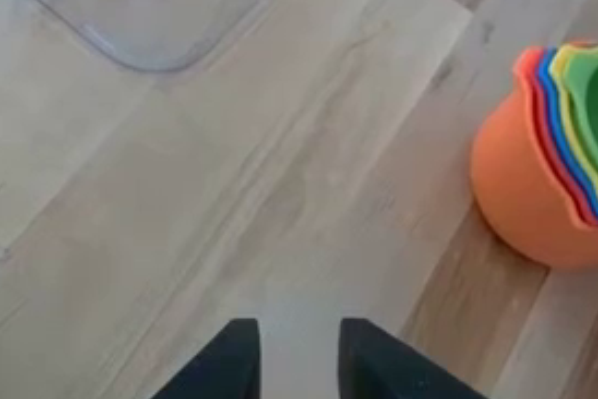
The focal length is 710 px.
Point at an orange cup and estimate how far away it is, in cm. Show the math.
Pixel: (522, 199)
Edges: (485, 123), (587, 265)
Size in the image = sqrt((587 - 485)**2 + (265 - 123)**2) = 175 px
Real size ~ 7.1 cm
Depth = focal length * real size / size in the image = 710 * 7.1 / 175 = 28.8 cm
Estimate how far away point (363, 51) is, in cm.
31.9
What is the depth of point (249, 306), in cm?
26.4
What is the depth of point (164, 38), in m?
0.294
